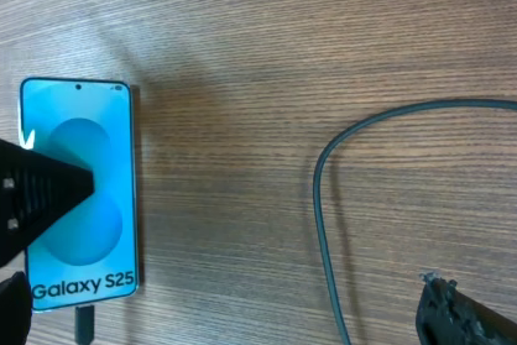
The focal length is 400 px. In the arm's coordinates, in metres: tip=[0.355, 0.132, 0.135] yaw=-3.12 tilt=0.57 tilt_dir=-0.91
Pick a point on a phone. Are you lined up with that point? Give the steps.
Phone: pixel (76, 110)
Spot straight below the gripper: (316, 218)
Gap right in the image ≈ -0.142 m
Gap up in the image ≈ 0.063 m
Image right, in the arm's axes = (cos(yaw), sin(yaw)) = (cos(-3.12), sin(-3.12)) = (-1.000, -0.022)
Image up, in the arm's axes = (-sin(yaw), cos(yaw)) = (0.022, -1.000)
Move = gap right * image right + gap up * image up = -0.142 * (-1.000, -0.022) + 0.063 * (0.022, -1.000) = (0.143, -0.060) m
Target = tip + move = (0.355, 0.132) + (0.143, -0.060) = (0.498, 0.072) m
Length of the move = sqrt(0.143^2 + (-0.060)^2) = 0.155 m
Lined up (within 0.02 m)? 0.155 >= 0.02, so no
